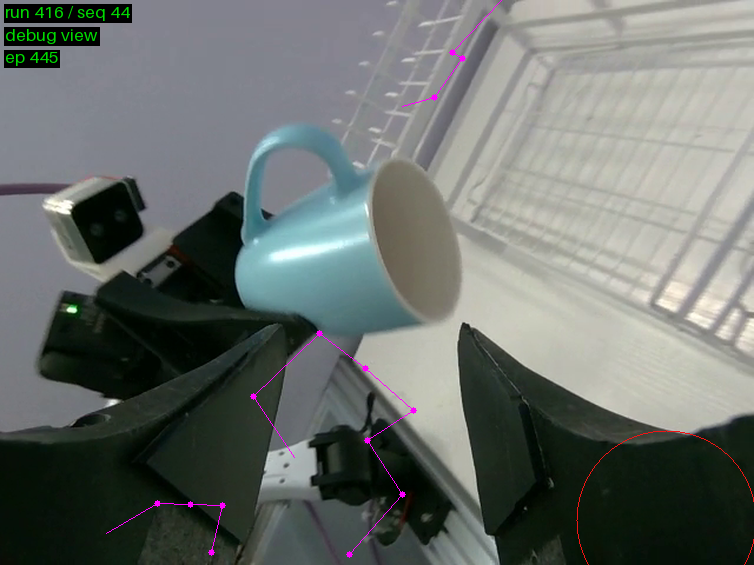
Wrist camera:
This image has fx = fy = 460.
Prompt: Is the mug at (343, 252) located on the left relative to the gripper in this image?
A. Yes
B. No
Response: A.

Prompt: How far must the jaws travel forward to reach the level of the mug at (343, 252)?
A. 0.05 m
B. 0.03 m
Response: A.

